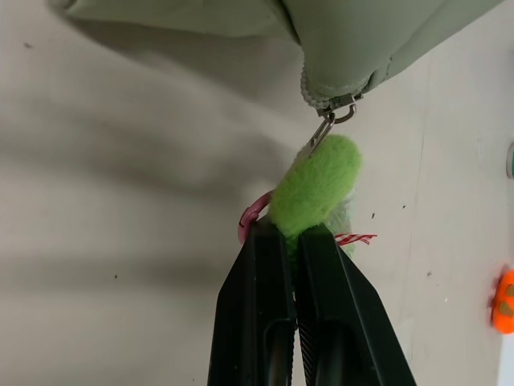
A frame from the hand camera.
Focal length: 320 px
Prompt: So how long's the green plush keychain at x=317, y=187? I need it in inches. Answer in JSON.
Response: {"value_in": 1.1}

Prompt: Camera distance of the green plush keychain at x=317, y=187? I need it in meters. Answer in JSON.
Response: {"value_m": 0.078}

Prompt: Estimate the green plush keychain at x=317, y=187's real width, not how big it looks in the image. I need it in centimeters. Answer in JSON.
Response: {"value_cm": 1.5}

